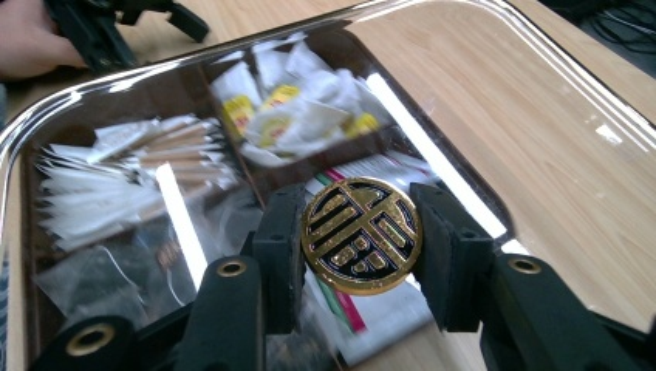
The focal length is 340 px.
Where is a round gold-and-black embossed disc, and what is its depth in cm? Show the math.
Position in the image: (361, 226)
Endpoints: (361, 178), (361, 294)
Span in the image = 294 - 178 = 116 px
Real span: about 3.2 cm
Depth = focal length * real span / span in the image = 340 * 3.2 / 116 = 9.4 cm
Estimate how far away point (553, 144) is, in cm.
30.1
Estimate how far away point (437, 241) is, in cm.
7.8
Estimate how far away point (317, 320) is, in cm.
17.1
